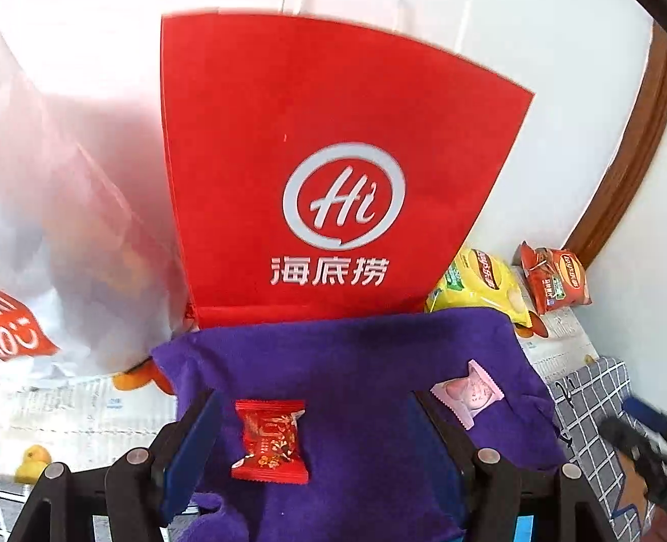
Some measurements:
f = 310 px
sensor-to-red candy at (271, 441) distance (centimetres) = 20.6
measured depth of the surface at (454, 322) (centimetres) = 33.3
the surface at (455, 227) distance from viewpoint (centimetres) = 24.7
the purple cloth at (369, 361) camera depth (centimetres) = 29.5
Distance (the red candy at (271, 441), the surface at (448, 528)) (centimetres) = 16.1
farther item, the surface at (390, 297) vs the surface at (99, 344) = surface at (390, 297)
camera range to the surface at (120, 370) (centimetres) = 22.9
